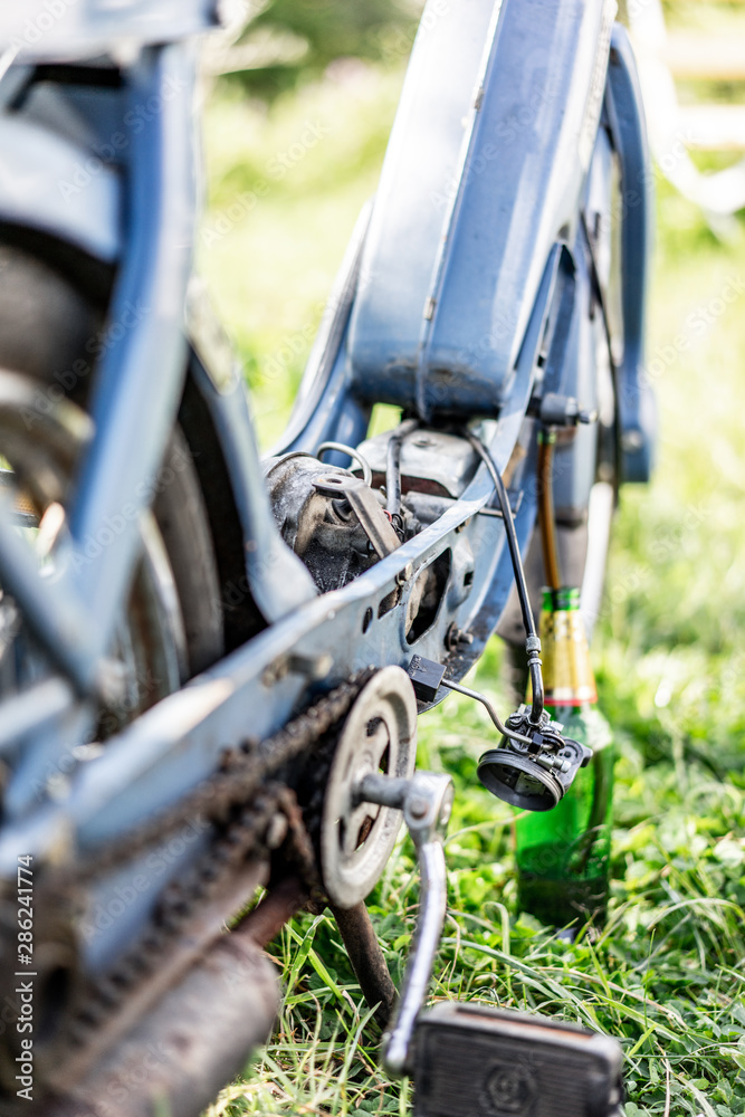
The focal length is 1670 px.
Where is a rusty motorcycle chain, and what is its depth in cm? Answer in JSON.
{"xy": [223, 856], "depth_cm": 71.3}
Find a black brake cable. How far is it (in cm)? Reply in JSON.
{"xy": [519, 580], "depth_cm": 95.7}
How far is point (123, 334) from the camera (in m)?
0.700
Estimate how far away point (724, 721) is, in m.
1.362
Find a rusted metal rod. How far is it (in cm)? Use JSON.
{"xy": [366, 958], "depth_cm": 89.7}
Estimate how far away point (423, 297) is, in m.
1.038
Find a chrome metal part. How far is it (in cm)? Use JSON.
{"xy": [433, 893], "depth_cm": 77.5}
